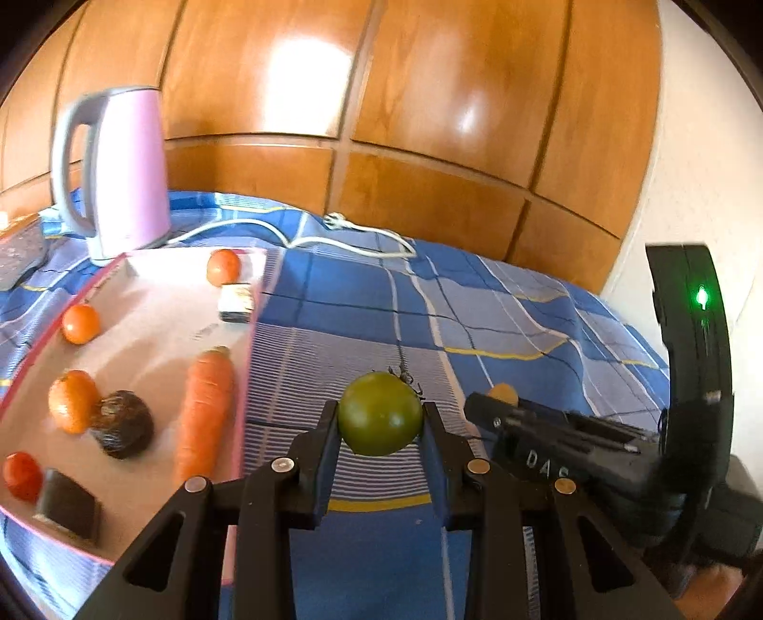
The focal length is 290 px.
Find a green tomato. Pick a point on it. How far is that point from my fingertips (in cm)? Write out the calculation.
Where the fingertips would meet: pixel (378, 408), depth ~ 13.1 cm
Green tomato: pixel (380, 414), depth ~ 10.2 cm
Ahead = object depth - fingertip depth = 10.2 - 13.1 = -2.9 cm
Right of the fingertips ~ 0.1 cm
Down from the fingertips ~ -0.5 cm
Total distance = sqrt(ahead**2 + right**2 + down**2) = sqrt((-2.9)**2 + 0.1**2 + (-0.5)**2) = 2.9 cm
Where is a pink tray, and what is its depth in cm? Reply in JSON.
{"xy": [158, 315], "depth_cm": 20.8}
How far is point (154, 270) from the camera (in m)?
0.256
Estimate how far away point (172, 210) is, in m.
0.415
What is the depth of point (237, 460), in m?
0.110
